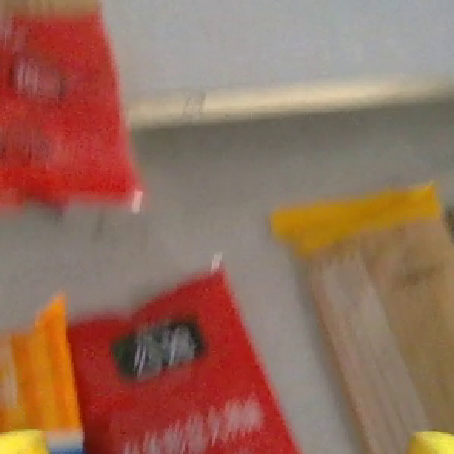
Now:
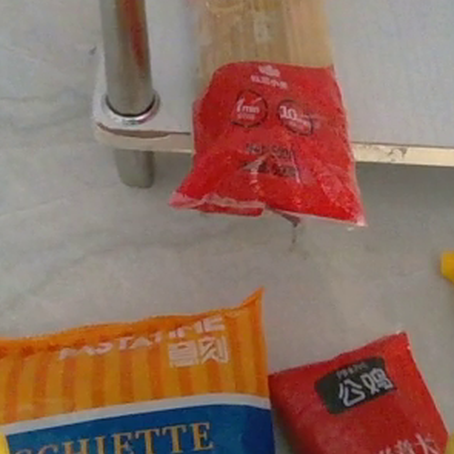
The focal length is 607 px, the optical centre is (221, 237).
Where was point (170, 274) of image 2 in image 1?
out of view
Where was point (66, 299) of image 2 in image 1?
out of view
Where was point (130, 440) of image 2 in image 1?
out of view
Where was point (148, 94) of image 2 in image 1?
out of view
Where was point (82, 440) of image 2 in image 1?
out of view
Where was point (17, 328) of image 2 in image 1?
out of view
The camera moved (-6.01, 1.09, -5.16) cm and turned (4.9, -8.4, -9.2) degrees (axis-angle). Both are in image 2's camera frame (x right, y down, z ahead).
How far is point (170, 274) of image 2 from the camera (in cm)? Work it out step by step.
Same point in image 1: out of view, so can't triangulate
Depth by eye ~ 34.9 cm
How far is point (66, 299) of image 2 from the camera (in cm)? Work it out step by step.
Same point in image 1: out of view, so can't triangulate
Depth by eye ~ 33.6 cm
